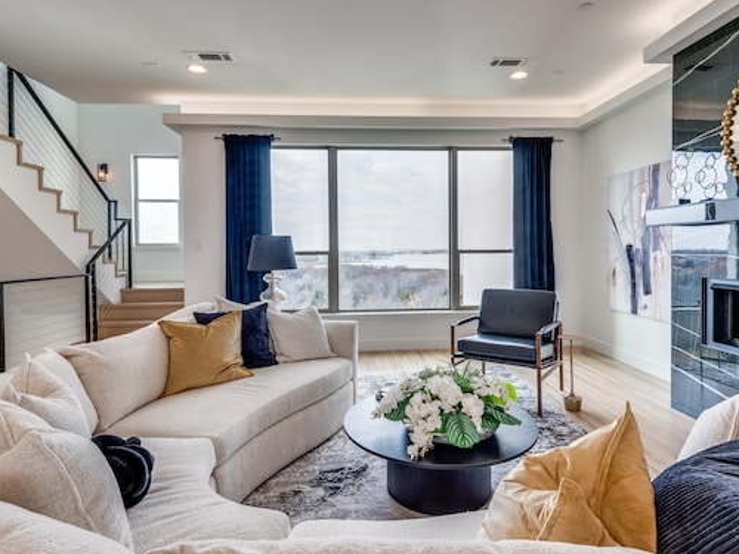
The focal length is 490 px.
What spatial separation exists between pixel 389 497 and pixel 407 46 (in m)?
3.34

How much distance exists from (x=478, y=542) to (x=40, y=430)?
43.1 inches

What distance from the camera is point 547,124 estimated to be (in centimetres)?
558

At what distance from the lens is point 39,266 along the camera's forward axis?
5.49 meters

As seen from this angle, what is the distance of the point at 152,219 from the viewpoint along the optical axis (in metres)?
8.52

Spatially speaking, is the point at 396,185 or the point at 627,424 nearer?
the point at 627,424

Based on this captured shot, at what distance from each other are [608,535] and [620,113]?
5.22 metres

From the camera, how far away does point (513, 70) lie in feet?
14.6

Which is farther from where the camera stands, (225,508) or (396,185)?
(396,185)

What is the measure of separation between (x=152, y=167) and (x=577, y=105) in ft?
22.2

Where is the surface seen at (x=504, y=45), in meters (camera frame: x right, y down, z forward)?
(1.10, -1.89, 3.89)

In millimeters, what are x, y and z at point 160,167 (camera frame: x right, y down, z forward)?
(-3543, -1865, 8532)

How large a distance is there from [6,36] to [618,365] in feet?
20.0

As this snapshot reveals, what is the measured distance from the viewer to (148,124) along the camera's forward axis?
8.38 metres

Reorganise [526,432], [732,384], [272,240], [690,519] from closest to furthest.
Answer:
[690,519] → [526,432] → [732,384] → [272,240]

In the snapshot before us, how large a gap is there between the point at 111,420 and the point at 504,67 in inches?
161

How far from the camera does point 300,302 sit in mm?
5930

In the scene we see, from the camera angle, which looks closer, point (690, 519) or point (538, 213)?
point (690, 519)

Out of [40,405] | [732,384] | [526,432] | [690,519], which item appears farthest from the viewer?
[732,384]

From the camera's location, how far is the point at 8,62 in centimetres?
442

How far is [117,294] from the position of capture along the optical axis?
6.52 meters

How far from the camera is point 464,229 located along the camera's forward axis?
5.99m

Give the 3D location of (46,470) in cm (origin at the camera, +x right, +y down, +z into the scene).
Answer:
(-72, 43, 113)
